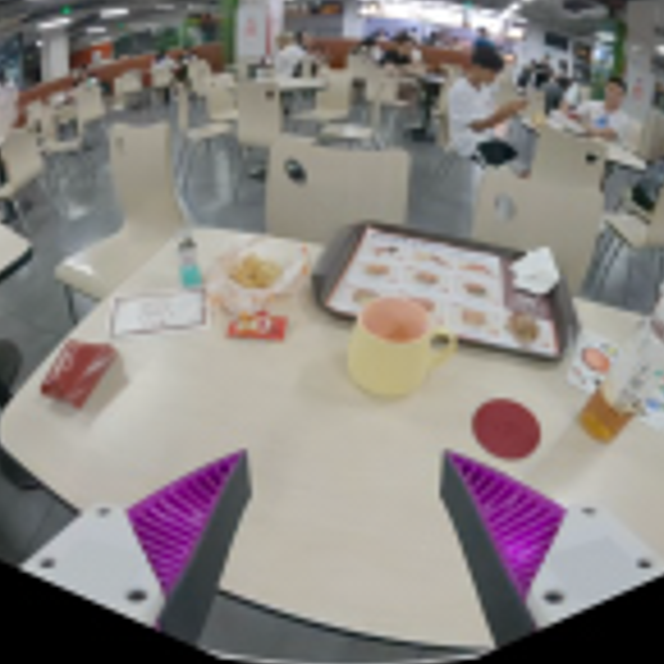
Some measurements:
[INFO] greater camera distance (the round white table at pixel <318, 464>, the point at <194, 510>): round white table at pixel <318, 464>
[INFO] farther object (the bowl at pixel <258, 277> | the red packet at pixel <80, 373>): bowl
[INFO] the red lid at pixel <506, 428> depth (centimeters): 44.3
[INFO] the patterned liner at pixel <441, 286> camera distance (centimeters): 64.8
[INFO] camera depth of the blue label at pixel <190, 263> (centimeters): 61.1
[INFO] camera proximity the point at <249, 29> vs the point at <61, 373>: point at <61, 373>
